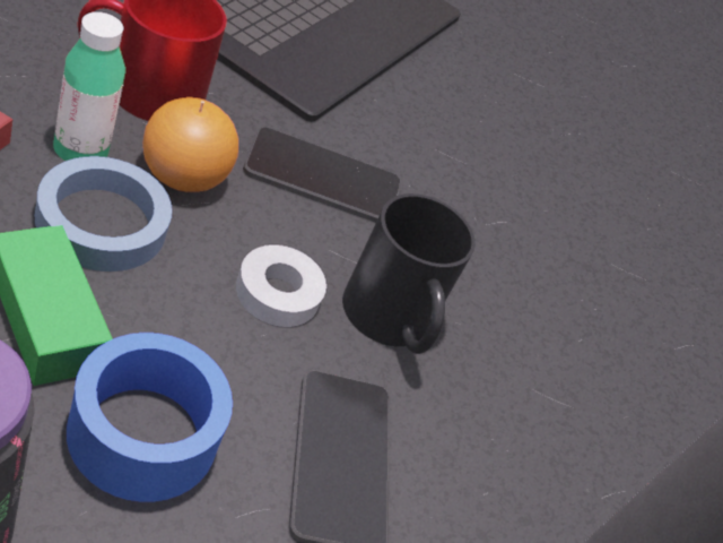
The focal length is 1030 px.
Comparing point column 84, row 322 with the phone @ column 320, row 173, the nearer to the camera is point column 84, row 322.
Going straight from the phone @ column 320, row 173 to point column 684, row 473 covers 60 cm.
Point column 226, row 5 sits 107 cm from the camera.
Along the camera's viewing axis, point column 592, row 0 is 137 cm out.
The 3D distance between point column 226, row 5 and point column 67, row 332 comes to 49 cm.
Measured from the camera, point column 684, row 473 is 38 cm away.
Comparing point column 67, row 332 and point column 149, row 29, the more distant object is point column 149, row 29.
